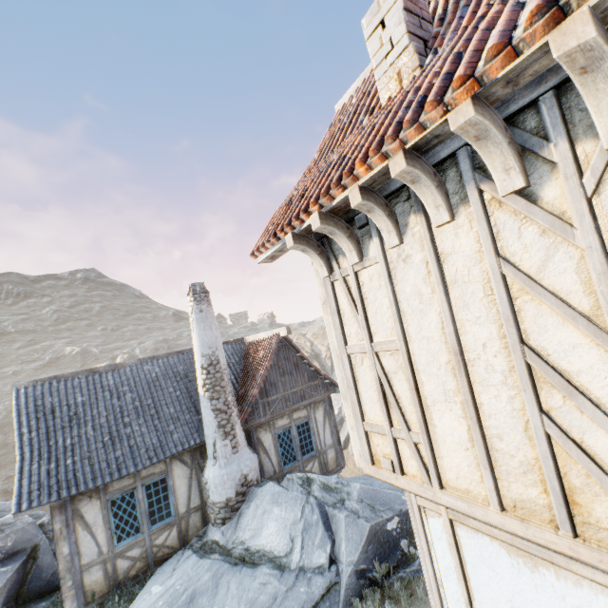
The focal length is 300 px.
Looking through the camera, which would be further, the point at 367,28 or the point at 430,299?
the point at 367,28

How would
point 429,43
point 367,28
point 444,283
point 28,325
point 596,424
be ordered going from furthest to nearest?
point 28,325, point 367,28, point 429,43, point 444,283, point 596,424

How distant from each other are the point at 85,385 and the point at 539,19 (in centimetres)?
1252

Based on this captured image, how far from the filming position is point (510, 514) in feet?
7.54

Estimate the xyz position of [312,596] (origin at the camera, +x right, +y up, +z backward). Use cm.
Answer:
(17, -608, -633)

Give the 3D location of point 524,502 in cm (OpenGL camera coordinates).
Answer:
(161, -144, -222)

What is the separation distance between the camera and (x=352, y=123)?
161 inches

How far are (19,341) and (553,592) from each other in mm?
84346

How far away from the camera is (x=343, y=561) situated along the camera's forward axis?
6734 mm

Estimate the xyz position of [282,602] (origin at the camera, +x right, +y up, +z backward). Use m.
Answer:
(-0.45, -6.23, -6.34)

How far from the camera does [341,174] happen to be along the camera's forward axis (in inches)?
108

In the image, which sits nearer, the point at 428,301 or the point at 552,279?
the point at 552,279

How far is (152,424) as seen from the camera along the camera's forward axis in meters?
9.66

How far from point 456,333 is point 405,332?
526mm

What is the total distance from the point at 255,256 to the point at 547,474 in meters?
3.81

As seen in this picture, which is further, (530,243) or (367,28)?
(367,28)

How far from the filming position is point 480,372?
2.37 metres

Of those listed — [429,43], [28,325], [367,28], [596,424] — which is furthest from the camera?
[28,325]

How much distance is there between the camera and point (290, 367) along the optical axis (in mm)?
11742

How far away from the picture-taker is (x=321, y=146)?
5172 mm

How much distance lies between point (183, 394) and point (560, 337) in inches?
438

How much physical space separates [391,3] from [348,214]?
230cm

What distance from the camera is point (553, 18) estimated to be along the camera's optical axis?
136 centimetres
